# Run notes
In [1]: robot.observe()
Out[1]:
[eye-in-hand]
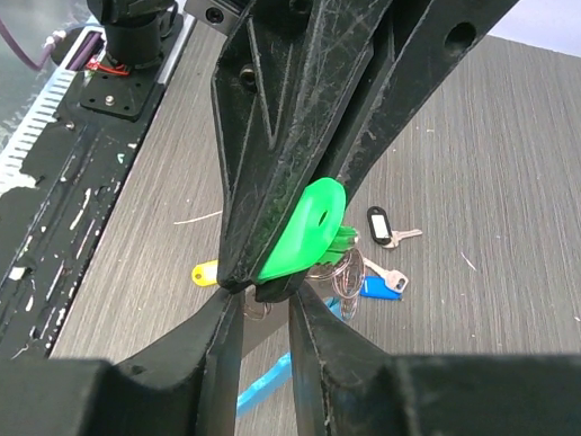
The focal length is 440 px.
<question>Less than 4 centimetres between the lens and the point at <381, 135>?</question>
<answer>no</answer>
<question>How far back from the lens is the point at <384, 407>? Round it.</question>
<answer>approx. 4 centimetres</answer>
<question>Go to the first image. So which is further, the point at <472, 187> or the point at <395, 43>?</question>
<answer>the point at <472, 187></answer>
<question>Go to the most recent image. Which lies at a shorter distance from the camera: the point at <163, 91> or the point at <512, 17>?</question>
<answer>the point at <163, 91></answer>
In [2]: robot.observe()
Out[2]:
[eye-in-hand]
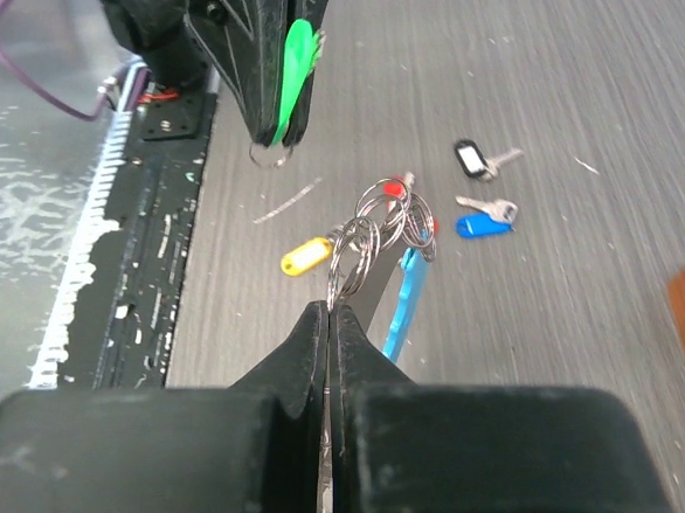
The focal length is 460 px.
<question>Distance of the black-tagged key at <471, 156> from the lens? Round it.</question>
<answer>approx. 44 centimetres</answer>
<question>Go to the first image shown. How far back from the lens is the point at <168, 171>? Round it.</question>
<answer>approx. 47 centimetres</answer>
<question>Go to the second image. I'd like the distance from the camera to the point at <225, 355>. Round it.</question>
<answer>approx. 39 centimetres</answer>
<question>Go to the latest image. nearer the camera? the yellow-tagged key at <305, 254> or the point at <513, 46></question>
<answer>the yellow-tagged key at <305, 254></answer>
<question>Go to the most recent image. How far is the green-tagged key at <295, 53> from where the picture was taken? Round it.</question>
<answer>approx. 16 centimetres</answer>
